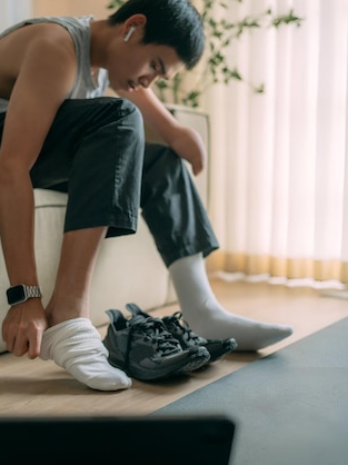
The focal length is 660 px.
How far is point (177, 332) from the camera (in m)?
1.261
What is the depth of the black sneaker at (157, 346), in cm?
121.8
